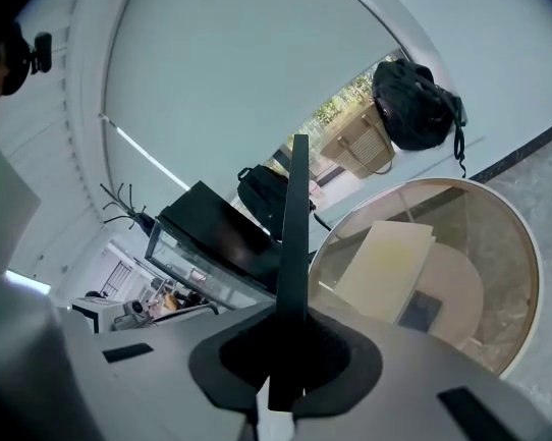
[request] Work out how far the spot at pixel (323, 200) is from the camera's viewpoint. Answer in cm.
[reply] Depth: 95.1 centimeters.
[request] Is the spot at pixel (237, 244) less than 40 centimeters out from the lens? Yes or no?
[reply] No
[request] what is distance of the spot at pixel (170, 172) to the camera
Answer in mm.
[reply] Maybe 1321 millimeters.
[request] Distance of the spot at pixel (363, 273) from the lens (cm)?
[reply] I'd say 31.4 centimeters.
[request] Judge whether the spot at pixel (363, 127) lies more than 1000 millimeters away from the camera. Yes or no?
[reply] No
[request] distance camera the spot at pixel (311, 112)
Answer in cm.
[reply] Estimated at 73.7 centimeters.
